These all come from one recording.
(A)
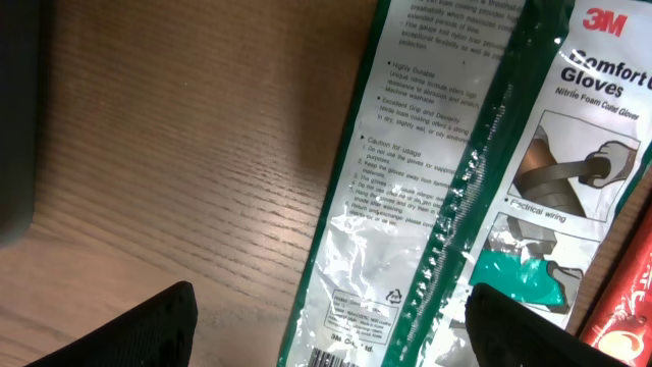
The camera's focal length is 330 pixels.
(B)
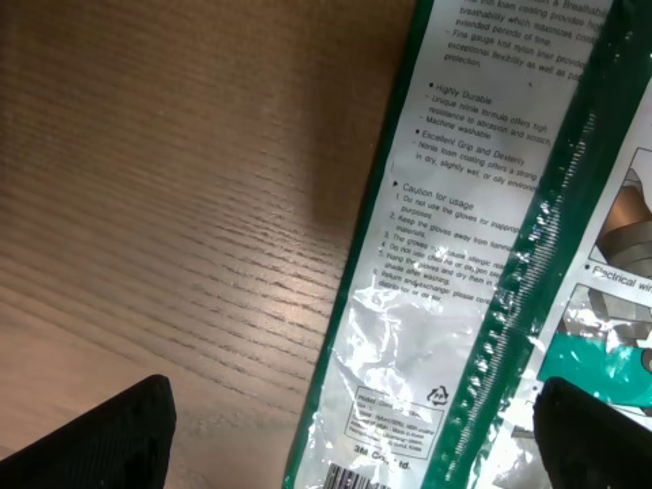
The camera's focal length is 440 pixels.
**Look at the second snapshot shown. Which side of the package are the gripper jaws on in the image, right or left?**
left

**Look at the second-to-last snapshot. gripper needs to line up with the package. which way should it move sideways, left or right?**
right

